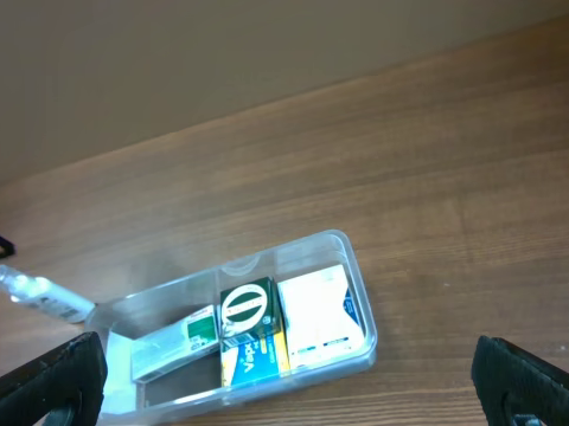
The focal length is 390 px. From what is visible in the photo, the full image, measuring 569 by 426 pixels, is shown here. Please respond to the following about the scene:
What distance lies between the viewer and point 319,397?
41.0cm

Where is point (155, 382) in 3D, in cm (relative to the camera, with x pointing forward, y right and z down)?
(48.4, -16.0, 21.2)

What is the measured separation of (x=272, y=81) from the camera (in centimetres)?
67.5

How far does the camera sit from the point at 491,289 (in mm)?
407

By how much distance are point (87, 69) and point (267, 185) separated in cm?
36.9

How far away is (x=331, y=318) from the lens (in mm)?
404

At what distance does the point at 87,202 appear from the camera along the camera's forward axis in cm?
73.7

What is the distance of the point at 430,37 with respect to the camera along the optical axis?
0.611 meters

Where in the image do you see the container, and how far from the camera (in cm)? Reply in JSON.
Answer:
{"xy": [359, 301], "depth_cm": 39.2}

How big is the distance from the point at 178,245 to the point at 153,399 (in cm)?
21.7

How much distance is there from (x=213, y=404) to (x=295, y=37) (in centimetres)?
53.4

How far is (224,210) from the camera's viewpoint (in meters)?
0.605

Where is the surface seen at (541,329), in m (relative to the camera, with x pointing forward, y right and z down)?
(0.370, 0.256, 0.116)

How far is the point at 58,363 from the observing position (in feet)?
0.254

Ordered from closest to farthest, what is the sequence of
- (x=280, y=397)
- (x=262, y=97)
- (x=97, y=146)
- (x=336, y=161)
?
(x=280, y=397) → (x=336, y=161) → (x=262, y=97) → (x=97, y=146)

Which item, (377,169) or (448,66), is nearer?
(377,169)

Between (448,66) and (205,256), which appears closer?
(205,256)

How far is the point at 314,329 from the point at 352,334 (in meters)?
0.041
